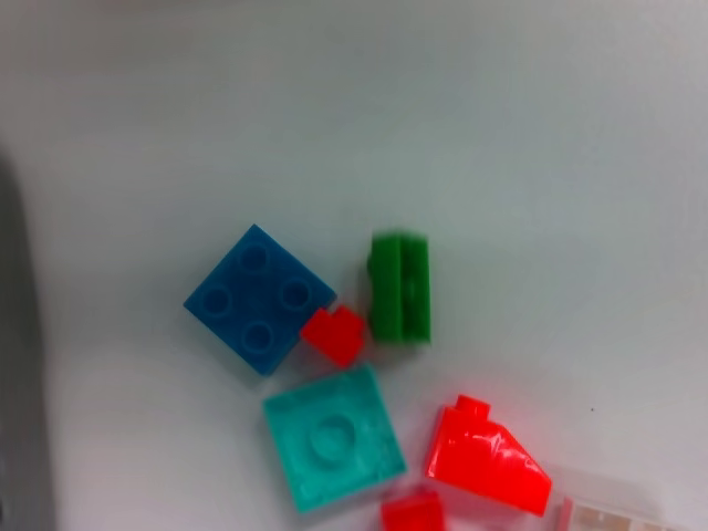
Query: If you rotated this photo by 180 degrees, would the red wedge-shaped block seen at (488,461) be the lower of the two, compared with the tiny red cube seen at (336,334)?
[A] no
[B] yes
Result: A
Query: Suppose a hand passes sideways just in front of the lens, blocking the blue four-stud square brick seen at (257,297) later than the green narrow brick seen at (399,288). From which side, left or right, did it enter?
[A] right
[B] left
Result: A
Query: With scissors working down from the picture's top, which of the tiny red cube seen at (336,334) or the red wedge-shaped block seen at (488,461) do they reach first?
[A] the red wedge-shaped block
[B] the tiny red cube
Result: B
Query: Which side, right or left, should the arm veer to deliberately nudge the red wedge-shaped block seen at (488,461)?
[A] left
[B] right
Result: B
